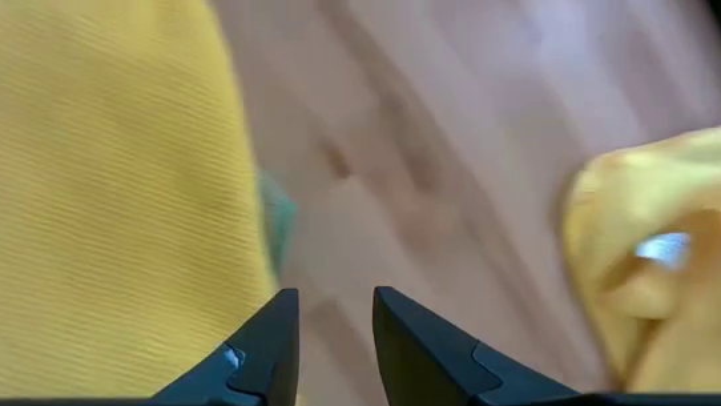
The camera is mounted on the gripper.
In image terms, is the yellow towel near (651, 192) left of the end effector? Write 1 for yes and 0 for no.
0
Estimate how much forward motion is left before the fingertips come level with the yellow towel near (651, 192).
5.6 in
